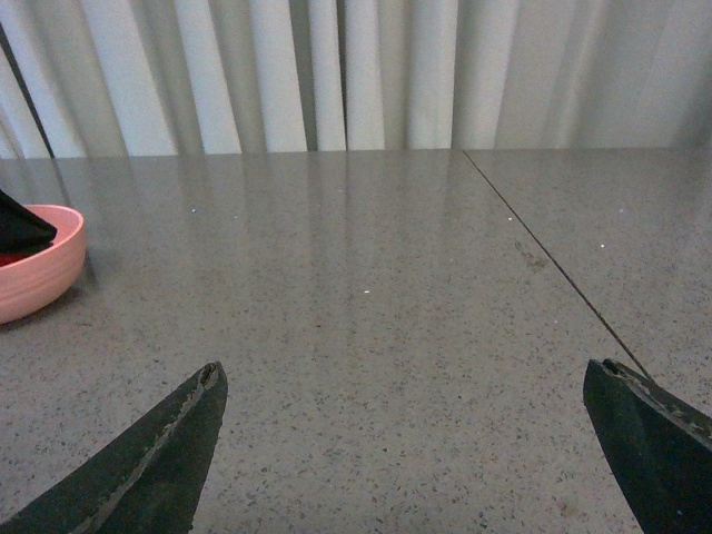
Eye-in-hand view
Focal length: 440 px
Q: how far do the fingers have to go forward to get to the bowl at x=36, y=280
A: 17.9 cm.
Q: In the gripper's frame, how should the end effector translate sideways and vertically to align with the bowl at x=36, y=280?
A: 22.7 cm to the left, 8.5 cm down.
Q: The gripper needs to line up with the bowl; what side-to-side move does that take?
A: 22.7 cm to the left.
